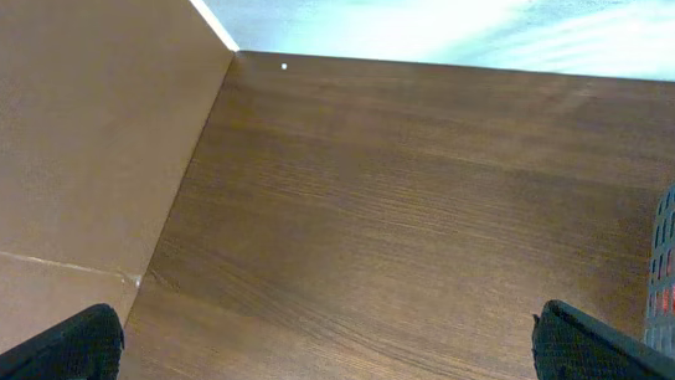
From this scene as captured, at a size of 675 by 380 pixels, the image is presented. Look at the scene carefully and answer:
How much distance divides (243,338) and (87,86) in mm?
379

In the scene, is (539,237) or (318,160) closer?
(539,237)

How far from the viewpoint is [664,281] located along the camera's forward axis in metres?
0.379

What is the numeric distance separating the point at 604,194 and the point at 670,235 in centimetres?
9.8

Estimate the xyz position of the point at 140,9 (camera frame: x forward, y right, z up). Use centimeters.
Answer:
(54.1, -26.7, 24.5)

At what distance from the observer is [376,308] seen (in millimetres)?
510

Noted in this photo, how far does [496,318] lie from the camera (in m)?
0.468

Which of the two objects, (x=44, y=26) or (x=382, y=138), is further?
(x=382, y=138)

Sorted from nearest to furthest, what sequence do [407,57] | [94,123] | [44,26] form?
[44,26]
[94,123]
[407,57]

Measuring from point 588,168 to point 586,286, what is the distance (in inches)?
5.72

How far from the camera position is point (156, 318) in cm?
58.9

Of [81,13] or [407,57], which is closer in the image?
[81,13]

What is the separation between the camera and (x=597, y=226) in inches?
18.55

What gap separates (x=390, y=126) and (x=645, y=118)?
323 mm

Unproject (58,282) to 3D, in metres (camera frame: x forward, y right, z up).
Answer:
(0.509, -0.352, -0.117)

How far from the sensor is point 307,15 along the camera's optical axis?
0.578m

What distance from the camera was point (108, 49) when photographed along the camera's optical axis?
0.510 m

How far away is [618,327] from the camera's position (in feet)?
1.420

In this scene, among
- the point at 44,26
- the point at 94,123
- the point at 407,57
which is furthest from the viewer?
the point at 407,57

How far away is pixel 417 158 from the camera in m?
0.561

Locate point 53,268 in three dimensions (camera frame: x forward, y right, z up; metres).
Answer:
(0.501, -0.352, -0.098)

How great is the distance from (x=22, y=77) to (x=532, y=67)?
62.1cm

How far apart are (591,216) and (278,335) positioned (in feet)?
1.367
